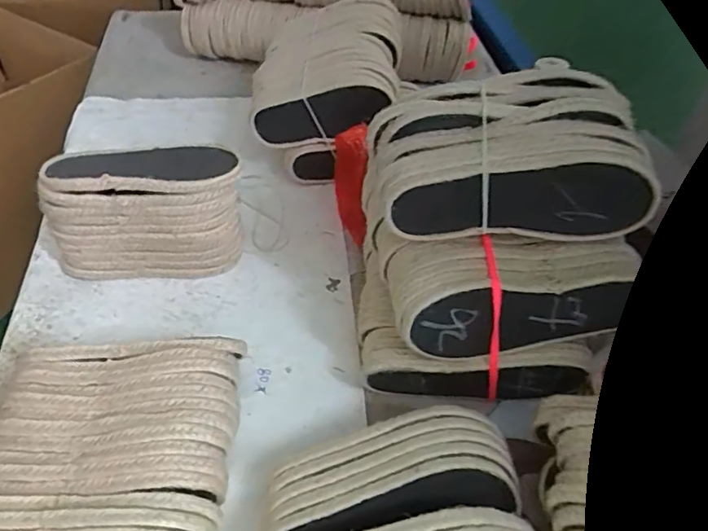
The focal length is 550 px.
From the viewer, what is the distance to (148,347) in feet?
1.357

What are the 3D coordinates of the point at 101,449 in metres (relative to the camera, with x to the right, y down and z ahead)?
(-0.163, 0.119, 0.357)

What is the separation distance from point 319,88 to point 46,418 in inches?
14.54

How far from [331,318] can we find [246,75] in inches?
16.48

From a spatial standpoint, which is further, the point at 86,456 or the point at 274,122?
the point at 274,122

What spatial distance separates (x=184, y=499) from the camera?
337mm

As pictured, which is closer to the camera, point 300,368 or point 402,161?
point 402,161

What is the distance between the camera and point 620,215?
36.2cm

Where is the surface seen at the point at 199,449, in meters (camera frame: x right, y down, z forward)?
(-0.101, 0.119, 0.358)

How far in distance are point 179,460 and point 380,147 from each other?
9.91 inches

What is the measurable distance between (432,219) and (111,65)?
631mm

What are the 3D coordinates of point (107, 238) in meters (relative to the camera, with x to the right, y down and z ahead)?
(-0.223, -0.025, 0.499)

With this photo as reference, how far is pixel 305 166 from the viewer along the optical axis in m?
0.599

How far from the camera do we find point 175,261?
0.523 metres

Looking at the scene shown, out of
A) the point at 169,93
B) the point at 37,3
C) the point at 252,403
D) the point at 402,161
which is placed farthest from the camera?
the point at 37,3

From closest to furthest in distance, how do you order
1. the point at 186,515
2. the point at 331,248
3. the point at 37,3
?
the point at 186,515
the point at 331,248
the point at 37,3

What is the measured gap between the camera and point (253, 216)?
594 millimetres

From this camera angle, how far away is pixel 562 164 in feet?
1.111

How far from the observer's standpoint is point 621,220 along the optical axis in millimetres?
364

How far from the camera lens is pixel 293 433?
439mm

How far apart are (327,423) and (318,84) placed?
0.326 meters

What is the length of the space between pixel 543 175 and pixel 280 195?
0.332 meters

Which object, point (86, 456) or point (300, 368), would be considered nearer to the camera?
point (86, 456)
